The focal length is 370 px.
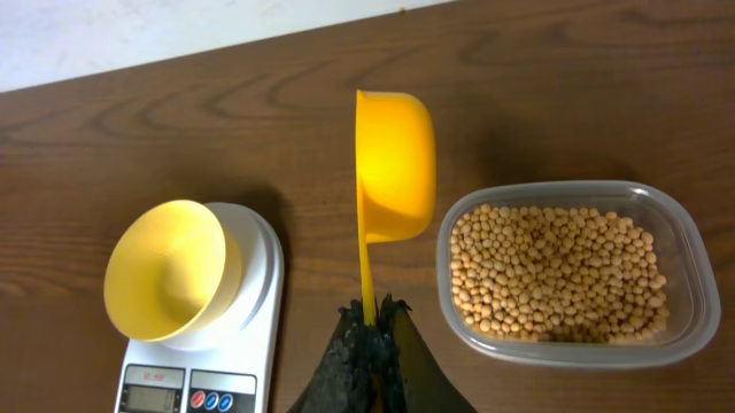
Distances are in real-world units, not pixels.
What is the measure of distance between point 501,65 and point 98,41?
553mm

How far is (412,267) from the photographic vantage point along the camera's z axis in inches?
13.35

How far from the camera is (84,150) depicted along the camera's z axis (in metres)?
0.52

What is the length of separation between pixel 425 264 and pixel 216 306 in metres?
0.18

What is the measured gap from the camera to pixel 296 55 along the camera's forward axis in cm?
48.6

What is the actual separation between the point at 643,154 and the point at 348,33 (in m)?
0.35

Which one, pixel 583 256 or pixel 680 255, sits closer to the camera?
pixel 680 255

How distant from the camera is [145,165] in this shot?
481 mm

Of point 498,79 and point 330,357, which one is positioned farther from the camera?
point 498,79

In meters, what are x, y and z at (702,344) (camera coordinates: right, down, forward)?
(0.190, 0.079, 0.207)

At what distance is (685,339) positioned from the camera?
0.694ft

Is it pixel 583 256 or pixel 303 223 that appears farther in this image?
pixel 303 223

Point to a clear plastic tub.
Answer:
[680, 234]

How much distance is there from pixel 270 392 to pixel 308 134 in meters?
0.27

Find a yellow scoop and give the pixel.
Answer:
(394, 161)

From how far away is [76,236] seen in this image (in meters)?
0.46

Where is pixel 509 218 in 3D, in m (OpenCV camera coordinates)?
(0.107, 0.010, 0.273)

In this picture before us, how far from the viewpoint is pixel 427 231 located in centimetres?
34.8

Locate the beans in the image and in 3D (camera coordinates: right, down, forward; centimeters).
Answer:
(551, 270), at (13.2, 4.6, 26.1)

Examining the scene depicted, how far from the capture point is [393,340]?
0.08m
